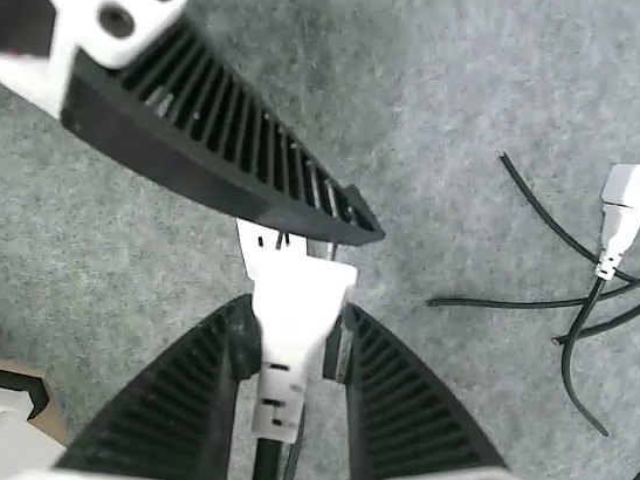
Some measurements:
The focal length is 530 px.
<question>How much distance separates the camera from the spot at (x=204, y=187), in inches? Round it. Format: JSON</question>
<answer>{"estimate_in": 4}</answer>
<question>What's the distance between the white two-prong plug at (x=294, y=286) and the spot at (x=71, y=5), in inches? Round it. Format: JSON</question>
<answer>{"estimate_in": 3}</answer>
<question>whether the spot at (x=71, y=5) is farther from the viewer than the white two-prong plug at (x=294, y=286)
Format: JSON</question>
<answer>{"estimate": false}</answer>
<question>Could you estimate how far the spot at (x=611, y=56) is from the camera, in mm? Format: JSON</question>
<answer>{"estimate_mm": 258}</answer>
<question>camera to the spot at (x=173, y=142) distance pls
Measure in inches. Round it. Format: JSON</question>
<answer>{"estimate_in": 3}</answer>
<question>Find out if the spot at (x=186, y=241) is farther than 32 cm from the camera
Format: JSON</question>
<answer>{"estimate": false}</answer>
